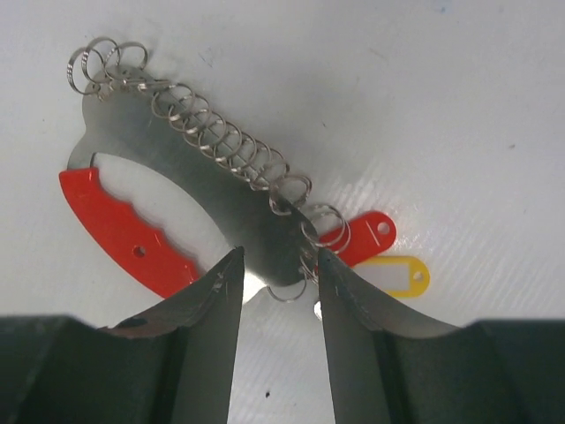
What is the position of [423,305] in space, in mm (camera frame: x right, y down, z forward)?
(79, 50, 193)

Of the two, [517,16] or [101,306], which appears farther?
[101,306]

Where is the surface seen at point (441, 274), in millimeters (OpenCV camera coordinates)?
(88, 32, 190)

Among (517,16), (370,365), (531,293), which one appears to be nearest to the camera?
(370,365)

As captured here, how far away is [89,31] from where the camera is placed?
17.3 cm

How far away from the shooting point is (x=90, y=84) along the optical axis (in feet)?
0.580

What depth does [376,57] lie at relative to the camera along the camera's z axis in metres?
0.172

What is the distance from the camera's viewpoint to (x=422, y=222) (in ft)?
0.607

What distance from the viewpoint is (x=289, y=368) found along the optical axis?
20.2cm

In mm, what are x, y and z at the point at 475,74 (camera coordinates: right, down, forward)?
(97, -71, 172)

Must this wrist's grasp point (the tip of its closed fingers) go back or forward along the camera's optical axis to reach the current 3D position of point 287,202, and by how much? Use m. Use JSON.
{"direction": "forward", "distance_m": 0.033}

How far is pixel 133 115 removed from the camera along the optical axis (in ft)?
0.586

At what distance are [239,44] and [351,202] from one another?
99mm

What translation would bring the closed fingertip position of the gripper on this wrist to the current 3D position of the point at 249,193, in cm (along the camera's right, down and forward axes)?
(-1.7, -3.0, 3.3)

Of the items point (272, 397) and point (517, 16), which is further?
point (272, 397)

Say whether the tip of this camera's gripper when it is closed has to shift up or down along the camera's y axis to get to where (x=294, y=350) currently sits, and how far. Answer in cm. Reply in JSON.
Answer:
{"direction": "down", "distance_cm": 6.0}

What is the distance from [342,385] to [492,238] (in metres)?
0.140

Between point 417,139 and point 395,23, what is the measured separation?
0.058 meters

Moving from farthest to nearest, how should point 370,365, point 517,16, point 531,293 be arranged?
point 531,293 > point 517,16 > point 370,365

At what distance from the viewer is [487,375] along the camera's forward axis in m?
0.032

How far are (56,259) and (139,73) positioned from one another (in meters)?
0.114

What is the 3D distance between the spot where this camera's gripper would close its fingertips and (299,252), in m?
0.039

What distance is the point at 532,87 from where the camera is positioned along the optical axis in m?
0.172

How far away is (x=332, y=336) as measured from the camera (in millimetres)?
108

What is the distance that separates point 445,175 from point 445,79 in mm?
49

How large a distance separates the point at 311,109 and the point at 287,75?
0.069 ft

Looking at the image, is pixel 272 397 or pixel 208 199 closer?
pixel 208 199
